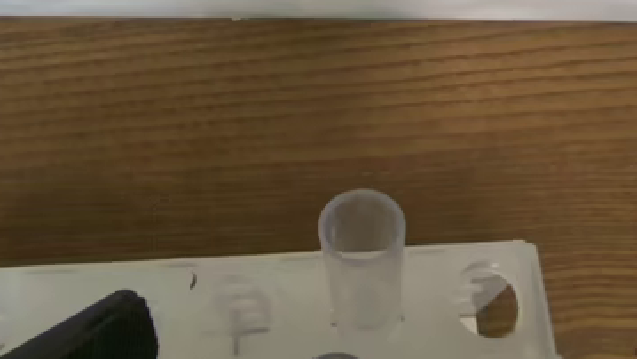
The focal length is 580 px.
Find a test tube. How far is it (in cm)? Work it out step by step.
Location: (361, 224)
Opposite edges: (355, 191), (378, 330)
Size in the image = √((378 − 355)² + (330 − 191)²) = 141 px
Physical size ≈ 3.7 cm
Depth = focal length × physical size ÷ size in the image = 580 × 3.7 ÷ 141 = 15.2 cm
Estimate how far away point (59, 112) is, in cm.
25.9
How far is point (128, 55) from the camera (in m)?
0.276
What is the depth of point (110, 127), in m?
0.258
